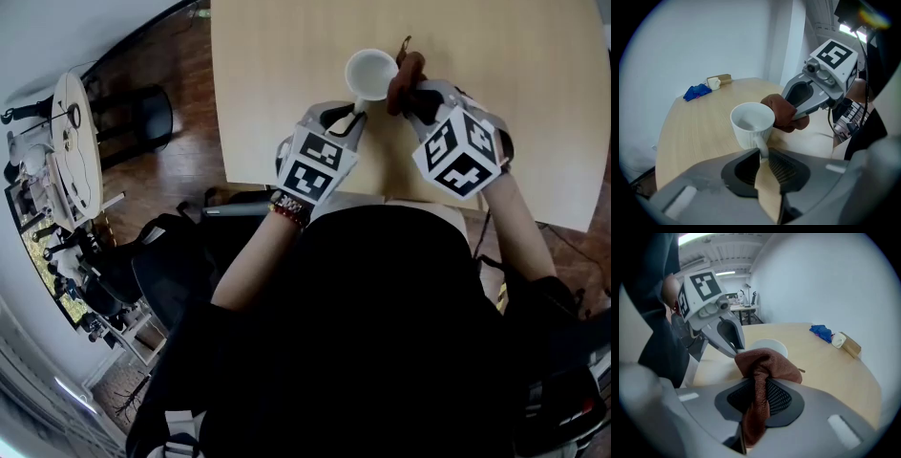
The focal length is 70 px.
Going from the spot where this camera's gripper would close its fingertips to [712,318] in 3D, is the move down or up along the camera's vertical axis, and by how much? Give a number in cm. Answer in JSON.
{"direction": "up", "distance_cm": 10.6}

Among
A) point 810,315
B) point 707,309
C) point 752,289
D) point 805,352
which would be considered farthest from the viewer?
point 752,289

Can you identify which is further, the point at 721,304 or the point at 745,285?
the point at 745,285

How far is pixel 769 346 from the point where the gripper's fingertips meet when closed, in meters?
0.085

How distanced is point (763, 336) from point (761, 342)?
0.706 feet

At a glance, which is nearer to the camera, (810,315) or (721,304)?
(721,304)

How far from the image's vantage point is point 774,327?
0.480 m

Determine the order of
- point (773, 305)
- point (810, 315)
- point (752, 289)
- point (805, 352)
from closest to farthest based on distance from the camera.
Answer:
point (805, 352) → point (810, 315) → point (773, 305) → point (752, 289)

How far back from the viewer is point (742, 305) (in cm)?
168.7

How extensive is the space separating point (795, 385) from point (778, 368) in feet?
0.115

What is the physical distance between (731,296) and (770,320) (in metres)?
3.172

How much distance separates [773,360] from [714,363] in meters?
0.240

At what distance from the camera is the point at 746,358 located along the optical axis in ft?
0.320

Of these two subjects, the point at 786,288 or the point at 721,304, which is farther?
the point at 786,288

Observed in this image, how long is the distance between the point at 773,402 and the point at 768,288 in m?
2.369

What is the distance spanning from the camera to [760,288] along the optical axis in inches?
87.49

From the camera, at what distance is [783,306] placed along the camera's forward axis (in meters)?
1.206

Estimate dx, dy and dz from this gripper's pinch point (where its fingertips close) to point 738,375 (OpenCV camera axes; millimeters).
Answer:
(-64, 47, 94)

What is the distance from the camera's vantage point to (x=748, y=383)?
0.081 meters

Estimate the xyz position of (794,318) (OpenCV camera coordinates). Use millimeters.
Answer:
(561, -439, 979)

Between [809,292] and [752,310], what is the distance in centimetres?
298.0

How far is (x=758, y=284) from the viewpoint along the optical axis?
2262 millimetres

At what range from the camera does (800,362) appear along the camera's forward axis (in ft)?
0.793

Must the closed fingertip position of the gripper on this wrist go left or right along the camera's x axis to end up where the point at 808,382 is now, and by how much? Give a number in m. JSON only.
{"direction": "right", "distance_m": 0.168}

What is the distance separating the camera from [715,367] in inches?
8.25

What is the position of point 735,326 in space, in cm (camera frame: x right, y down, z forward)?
(-6.5, -4.5, 15.9)

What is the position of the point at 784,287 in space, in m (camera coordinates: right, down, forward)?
(0.459, -1.099, 0.992)
